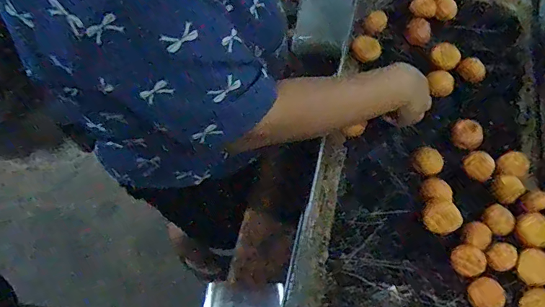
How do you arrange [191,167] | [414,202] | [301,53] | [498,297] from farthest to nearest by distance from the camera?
[301,53] → [191,167] → [414,202] → [498,297]

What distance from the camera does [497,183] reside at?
655 millimetres

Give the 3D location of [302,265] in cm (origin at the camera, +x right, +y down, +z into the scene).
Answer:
(4.3, 16.3, 61.3)

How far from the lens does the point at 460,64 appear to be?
766mm

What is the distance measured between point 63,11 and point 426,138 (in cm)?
58.8

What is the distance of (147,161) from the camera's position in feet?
2.362

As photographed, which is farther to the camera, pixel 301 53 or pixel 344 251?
pixel 301 53

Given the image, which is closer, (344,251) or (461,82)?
(344,251)

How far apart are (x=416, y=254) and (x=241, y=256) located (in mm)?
286

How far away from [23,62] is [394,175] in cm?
55.1

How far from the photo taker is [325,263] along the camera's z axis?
0.625 m

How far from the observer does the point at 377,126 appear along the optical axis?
2.379 ft

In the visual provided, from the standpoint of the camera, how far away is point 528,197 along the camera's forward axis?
2.083 ft

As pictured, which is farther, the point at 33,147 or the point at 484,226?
the point at 33,147

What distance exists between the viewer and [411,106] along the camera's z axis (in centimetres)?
63.4

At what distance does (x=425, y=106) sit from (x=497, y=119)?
0.574 feet

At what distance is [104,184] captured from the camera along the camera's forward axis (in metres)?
0.746

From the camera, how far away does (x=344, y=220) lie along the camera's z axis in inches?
25.90

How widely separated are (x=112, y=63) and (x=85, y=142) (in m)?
0.240

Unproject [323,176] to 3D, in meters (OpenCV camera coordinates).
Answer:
(0.082, 0.037, 0.684)

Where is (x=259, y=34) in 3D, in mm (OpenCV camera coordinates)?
(-23, -201, 715)

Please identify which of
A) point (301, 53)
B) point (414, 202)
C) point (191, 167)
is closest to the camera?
point (414, 202)

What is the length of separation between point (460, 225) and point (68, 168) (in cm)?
63.2
